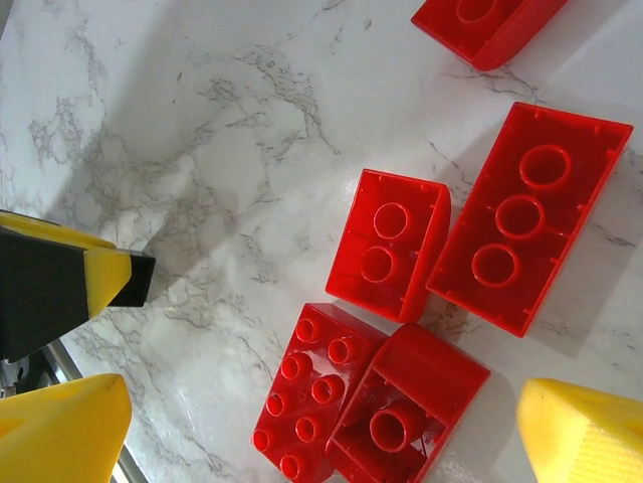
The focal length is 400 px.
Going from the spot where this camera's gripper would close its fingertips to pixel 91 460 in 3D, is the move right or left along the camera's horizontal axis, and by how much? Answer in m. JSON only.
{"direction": "left", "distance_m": 0.048}

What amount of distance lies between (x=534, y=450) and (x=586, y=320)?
53 millimetres

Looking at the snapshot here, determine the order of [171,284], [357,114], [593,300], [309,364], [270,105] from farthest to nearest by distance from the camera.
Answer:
[171,284] > [270,105] > [357,114] > [309,364] > [593,300]

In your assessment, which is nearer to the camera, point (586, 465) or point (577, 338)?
point (586, 465)

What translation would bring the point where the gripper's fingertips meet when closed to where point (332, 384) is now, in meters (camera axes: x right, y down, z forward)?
(0.003, 0.013, 0.046)

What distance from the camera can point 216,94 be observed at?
231 millimetres

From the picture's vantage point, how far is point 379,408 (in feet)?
0.447

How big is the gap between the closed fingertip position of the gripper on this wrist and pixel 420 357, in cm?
4.8

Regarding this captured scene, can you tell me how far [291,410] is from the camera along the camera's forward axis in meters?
0.150

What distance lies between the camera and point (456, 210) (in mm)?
147

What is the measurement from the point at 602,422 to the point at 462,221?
0.067 meters

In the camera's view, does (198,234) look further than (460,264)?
Yes

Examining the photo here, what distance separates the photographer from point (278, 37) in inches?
8.23

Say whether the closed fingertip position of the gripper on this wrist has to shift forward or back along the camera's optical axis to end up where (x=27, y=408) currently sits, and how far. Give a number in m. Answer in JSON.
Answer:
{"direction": "back", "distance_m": 0.021}

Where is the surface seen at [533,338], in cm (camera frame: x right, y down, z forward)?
(7.0, 3.1, 12.8)

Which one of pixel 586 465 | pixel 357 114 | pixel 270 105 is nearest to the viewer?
pixel 586 465

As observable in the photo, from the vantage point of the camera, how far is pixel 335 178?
0.179 metres

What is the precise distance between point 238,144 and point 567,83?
0.501ft

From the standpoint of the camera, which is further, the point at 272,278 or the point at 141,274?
the point at 141,274

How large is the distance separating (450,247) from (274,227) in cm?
9.5

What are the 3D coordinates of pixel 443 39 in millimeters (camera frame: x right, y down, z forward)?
(42, -70, 133)

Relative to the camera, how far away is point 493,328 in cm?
13.5

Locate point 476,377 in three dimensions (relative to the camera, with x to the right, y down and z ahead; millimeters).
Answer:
(50, 42, 125)

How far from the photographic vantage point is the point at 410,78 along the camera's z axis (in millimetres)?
164

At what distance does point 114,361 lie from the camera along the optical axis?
253 mm

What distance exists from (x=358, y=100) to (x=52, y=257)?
0.155 meters

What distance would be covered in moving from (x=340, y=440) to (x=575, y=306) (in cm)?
8.9
